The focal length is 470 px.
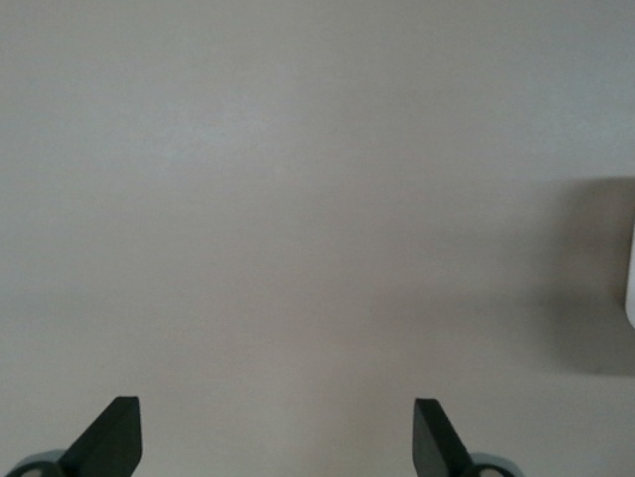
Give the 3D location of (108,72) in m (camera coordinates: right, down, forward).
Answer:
(-0.274, -0.217, 0.602)

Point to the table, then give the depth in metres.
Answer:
(279, 416), 0.647 metres

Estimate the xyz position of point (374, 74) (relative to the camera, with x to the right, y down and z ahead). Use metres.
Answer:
(0.070, -0.203, 0.581)

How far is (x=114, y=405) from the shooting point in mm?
147

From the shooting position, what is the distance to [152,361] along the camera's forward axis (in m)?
0.65

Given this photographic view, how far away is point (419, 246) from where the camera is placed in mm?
604

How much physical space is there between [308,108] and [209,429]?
1.535 ft

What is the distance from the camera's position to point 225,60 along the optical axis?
23.25 inches

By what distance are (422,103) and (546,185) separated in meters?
0.18

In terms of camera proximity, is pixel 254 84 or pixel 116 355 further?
pixel 116 355

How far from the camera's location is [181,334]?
2.106ft

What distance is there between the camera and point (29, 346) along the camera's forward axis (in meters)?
0.66

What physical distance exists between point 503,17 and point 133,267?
1.872 feet

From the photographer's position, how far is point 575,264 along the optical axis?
593 mm

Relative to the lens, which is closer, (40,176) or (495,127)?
(495,127)

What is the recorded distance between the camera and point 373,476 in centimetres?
64.9

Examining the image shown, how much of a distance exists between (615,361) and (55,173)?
0.79 metres
